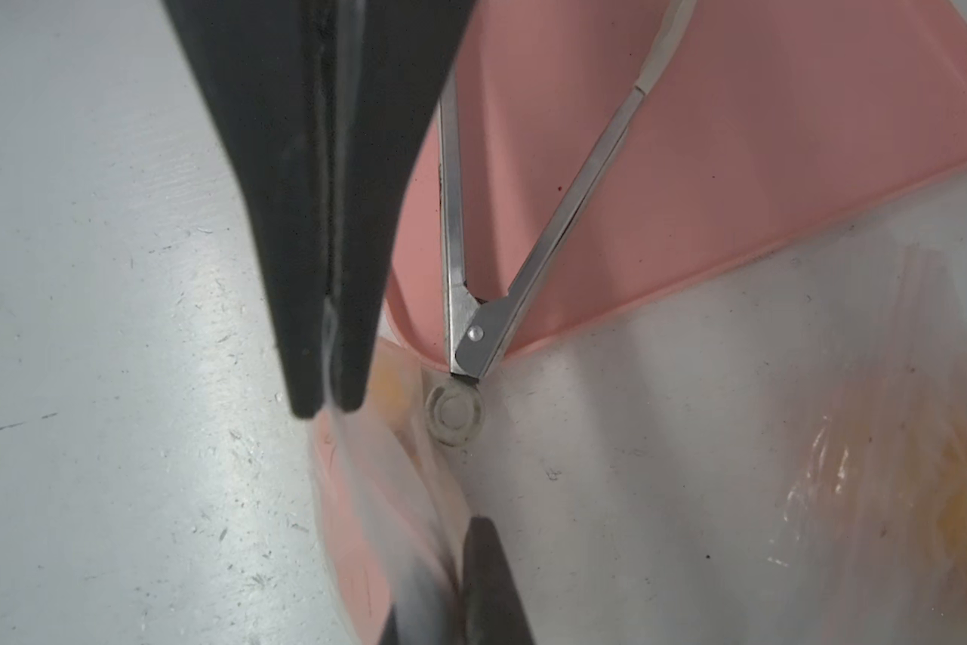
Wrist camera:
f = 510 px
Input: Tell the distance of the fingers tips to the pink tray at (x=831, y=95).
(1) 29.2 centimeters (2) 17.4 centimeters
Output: 1
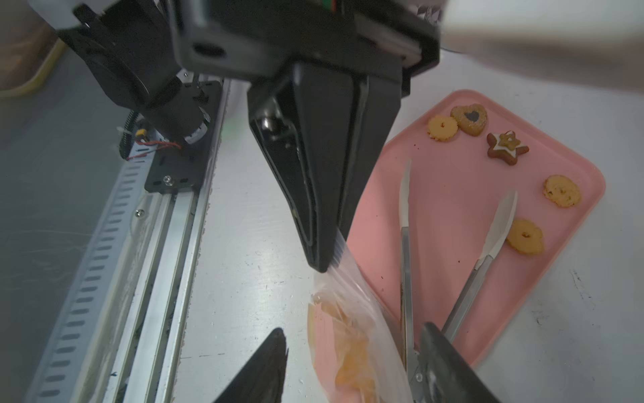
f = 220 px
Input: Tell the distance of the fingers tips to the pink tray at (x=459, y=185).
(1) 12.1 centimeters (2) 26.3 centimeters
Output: 2
